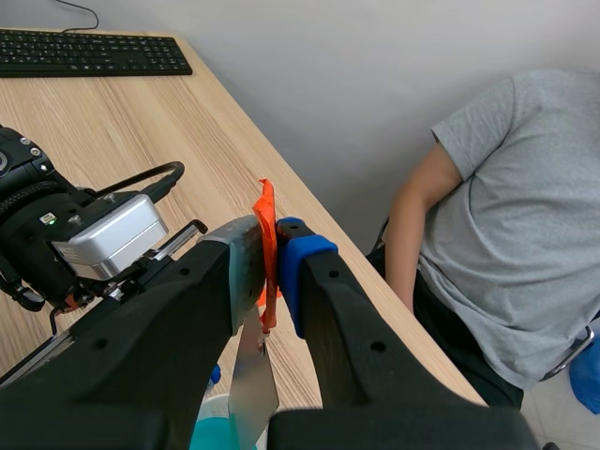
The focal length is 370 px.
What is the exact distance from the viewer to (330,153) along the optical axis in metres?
1.000

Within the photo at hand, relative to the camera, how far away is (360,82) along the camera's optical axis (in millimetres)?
849

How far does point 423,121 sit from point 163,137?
2.022 feet

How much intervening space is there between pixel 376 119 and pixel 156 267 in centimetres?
77.9

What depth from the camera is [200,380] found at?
92 millimetres

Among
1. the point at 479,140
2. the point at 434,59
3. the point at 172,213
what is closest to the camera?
the point at 172,213

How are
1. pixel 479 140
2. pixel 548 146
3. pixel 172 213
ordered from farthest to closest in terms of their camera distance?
pixel 479 140
pixel 548 146
pixel 172 213

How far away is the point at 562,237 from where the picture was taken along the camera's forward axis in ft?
2.158

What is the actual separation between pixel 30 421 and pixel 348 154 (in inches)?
38.89

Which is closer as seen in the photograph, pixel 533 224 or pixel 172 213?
pixel 172 213

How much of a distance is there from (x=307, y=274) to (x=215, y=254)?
25 mm

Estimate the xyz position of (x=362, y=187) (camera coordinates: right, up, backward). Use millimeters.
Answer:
(165, 104, -1073)

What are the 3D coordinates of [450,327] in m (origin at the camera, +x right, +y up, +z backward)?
(0.289, -0.210, -0.729)

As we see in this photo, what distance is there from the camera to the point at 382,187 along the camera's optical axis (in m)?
1.065

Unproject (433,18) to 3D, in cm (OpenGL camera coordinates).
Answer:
(26.0, 41.6, -73.8)

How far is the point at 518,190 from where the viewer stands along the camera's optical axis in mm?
673

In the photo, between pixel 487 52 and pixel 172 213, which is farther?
pixel 487 52

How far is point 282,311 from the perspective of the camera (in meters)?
0.467

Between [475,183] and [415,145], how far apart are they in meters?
0.258

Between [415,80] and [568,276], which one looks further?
[415,80]

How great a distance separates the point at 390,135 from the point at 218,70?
1.477 feet

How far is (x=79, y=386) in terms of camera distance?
54 mm

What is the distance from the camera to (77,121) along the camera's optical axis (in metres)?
0.556
